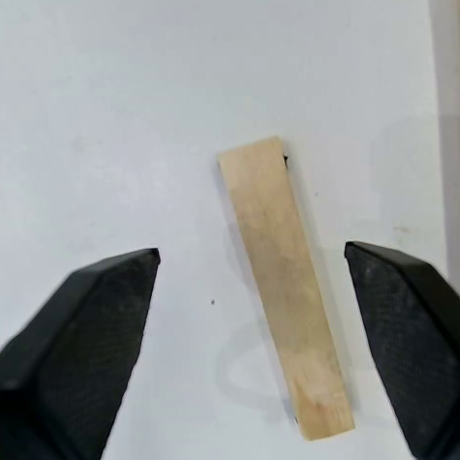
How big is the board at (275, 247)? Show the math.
Real span ≈ 14.7 cm
Edge pixels: (248, 145), (327, 436)
Span in pixels = √((327 − 248)² + (436 − 145)²) = 302 px
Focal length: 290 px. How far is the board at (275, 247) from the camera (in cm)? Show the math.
Distance from the camera = focal length × real span ÷ span in pixels = 290 × 14.7 ÷ 302 = 14.1 cm
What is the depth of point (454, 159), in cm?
12.5
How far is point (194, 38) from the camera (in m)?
0.124
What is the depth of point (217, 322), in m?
0.149
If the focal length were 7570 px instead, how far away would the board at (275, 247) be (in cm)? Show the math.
Distance from the camera = focal length × real span ÷ span in pixels = 7570 × 14.7 ÷ 302 = 368.5 cm
